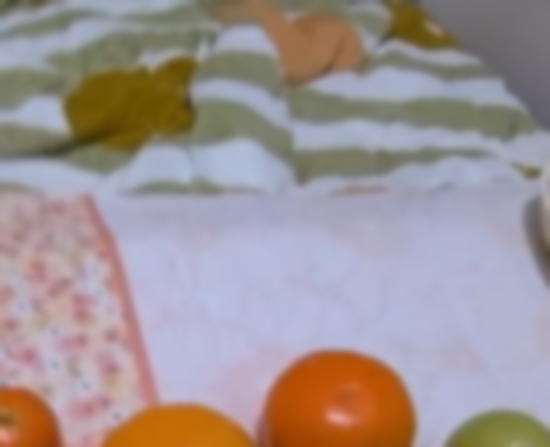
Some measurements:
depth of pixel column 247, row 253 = 12 inches.
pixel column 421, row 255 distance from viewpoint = 14 inches.
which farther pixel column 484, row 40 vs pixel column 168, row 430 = Pixel column 484, row 40.
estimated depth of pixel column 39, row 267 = 11 inches.
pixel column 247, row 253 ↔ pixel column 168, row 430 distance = 6 inches.
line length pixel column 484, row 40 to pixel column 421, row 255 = 43 inches.
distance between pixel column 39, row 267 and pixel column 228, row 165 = 14 inches.
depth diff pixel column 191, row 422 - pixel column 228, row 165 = -17 inches.
